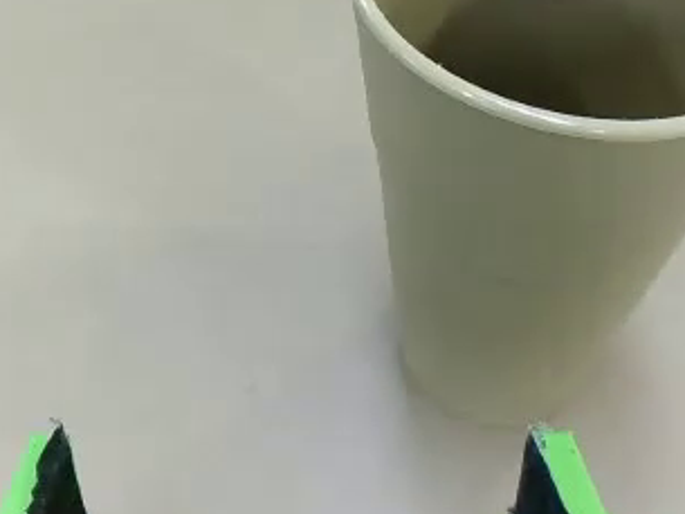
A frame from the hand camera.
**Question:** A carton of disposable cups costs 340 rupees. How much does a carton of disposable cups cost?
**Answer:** A carton of disposable cups costs 340 rupees.

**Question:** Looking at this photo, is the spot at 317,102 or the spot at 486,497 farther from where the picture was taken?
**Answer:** Between the spot at 317,102 and the spot at 486,497, the object deeper in the scene is the spot at 317,102.

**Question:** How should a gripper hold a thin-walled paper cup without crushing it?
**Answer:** Gently, with light, even pressure

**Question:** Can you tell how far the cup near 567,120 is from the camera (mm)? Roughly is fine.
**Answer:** From the viewpoint of this photo, the cup near 567,120 is 121 mm away.

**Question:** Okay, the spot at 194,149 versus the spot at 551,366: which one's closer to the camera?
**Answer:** Between the spot at 194,149 and the spot at 551,366, the lens is nearest to the spot at 551,366.

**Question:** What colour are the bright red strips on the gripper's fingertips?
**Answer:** They're bright green, not red

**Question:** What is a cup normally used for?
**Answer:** Holding drinks

